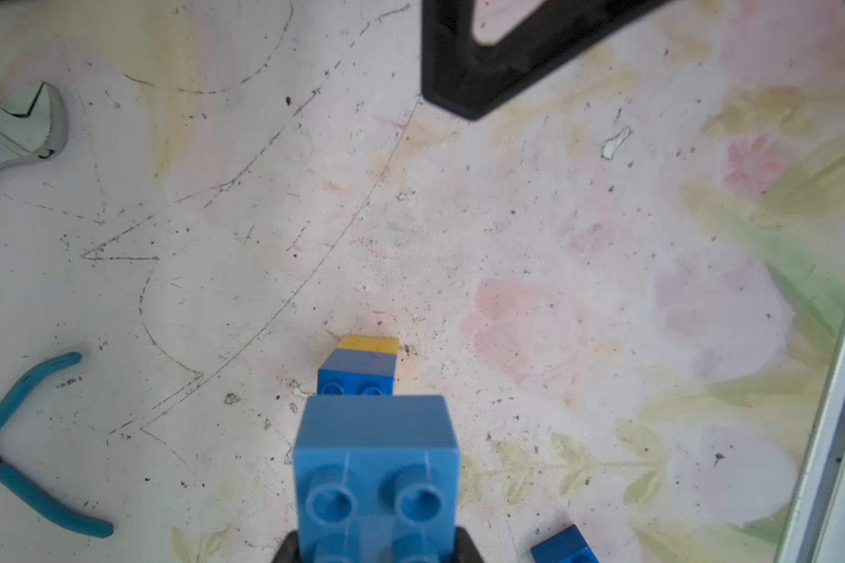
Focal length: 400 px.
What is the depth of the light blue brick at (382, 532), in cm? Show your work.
True size ≈ 3.0 cm
Edge pixels: (298, 532), (455, 532)
Size in pixels = 455 − 298 = 157 px
Depth = focal length × true size / size in pixels = 400 × 3.0 / 157 = 7.6 cm
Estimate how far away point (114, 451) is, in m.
0.265
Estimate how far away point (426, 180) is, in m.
0.223
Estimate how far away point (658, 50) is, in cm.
20.4
